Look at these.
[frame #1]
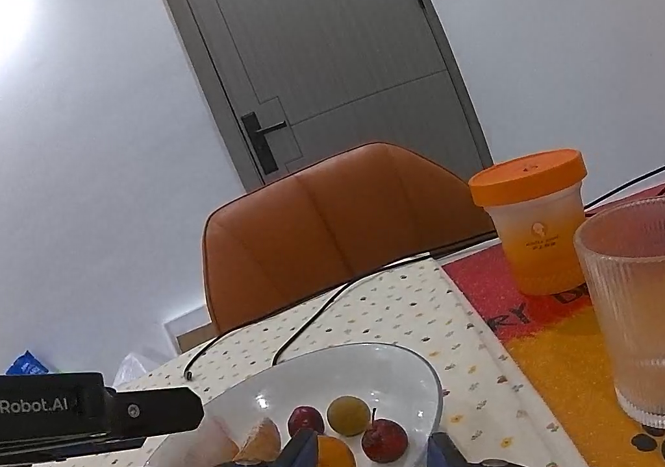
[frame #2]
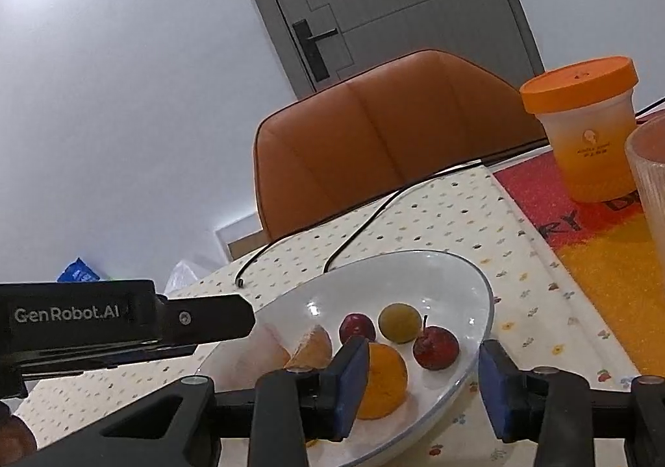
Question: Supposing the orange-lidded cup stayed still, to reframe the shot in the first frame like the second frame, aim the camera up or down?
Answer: down

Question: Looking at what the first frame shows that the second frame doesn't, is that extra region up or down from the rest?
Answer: up

